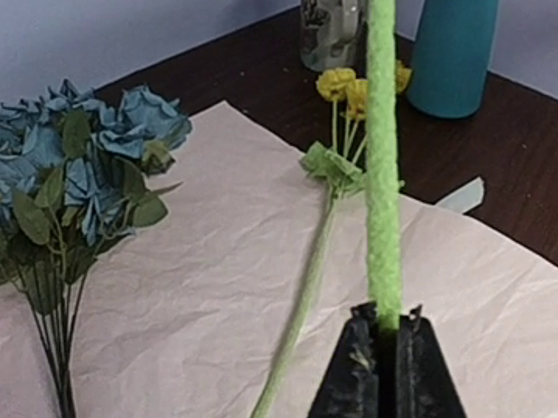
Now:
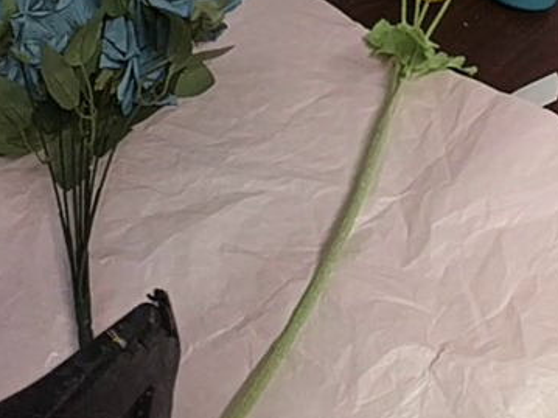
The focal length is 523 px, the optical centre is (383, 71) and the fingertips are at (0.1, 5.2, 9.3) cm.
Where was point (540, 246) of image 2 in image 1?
[468, 339]
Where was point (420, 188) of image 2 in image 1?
[356, 298]
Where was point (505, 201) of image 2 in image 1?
[434, 302]
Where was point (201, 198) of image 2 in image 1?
[163, 318]
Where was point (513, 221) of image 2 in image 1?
[442, 319]
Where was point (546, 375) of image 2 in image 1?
out of view
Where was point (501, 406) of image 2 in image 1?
out of view
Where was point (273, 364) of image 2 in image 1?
out of view
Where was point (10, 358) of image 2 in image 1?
out of view
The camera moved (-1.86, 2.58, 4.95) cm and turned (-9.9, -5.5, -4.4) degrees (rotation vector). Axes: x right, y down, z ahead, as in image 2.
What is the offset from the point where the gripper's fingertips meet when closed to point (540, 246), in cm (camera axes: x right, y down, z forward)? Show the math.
Same point in image 1: (468, 339)
Lens distortion: too large to triangulate
Depth by eye ≈ 32.0 cm
Right of the camera ≈ 10.3 cm
Down from the camera ≈ 11.4 cm
From the fingertips = (right, down, depth) − fingertips = (10.3, 11.4, 32.0) − (0.1, 5.2, 9.3) = (10.2, 6.2, 22.7) cm
Between the fingers? no
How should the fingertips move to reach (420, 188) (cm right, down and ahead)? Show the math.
Same point in image 1: (356, 298)
Lens distortion: too large to triangulate
Depth by eye ≈ 34.9 cm
Right of the camera = (x − centre x) × depth / focal length = (420 − 383) × 34.9 / 523 = 2.5 cm
Down from the camera = (y − centre y) × depth / focal length = (188 − 71) × 34.9 / 523 = 7.8 cm
From the fingertips = (right, down, depth) − fingertips = (2.5, 7.8, 34.9) − (0.1, 5.2, 9.3) = (2.4, 2.6, 25.6) cm
Between the fingers? no
